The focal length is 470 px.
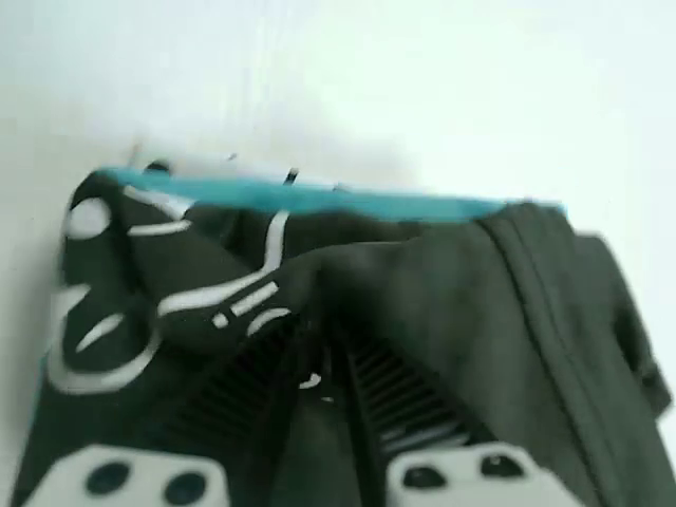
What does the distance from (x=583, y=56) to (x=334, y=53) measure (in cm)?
13.4

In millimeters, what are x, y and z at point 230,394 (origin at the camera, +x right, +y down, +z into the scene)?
(-23, 28, 95)

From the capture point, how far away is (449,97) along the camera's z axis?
232 mm

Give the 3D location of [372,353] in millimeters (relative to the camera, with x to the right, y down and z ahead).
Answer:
(5, 23, 110)

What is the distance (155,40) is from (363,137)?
97mm

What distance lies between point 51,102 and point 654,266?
0.975 feet

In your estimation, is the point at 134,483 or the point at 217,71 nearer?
the point at 134,483

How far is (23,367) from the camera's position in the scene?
0.602ft

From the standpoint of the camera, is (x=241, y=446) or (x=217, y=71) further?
(x=217, y=71)

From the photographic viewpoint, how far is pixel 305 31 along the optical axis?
0.708 feet

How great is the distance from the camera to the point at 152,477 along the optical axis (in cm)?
7.0

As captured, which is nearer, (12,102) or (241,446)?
(241,446)

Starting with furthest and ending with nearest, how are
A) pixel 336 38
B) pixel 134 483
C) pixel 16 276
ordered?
pixel 336 38
pixel 16 276
pixel 134 483

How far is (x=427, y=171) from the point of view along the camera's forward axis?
0.227 m

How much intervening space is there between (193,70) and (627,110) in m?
0.221

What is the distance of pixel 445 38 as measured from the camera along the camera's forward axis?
0.232 m

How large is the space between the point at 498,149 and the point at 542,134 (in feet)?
0.087

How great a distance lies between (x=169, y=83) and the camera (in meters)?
0.201

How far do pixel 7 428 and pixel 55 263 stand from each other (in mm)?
65

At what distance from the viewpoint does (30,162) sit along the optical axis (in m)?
0.188

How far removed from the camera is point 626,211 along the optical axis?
252 mm

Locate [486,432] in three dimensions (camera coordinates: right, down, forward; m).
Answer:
(0.024, 0.032, 0.085)

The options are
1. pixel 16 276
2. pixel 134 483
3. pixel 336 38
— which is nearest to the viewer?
pixel 134 483
